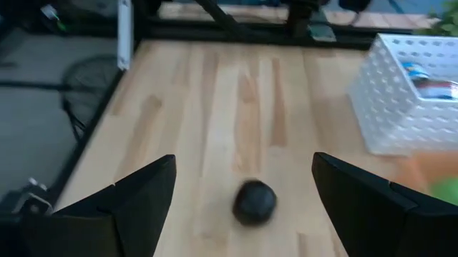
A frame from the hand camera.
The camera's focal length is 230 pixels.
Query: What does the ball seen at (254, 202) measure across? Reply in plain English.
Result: The ball seen at (254, 202) measures 4.8cm across.
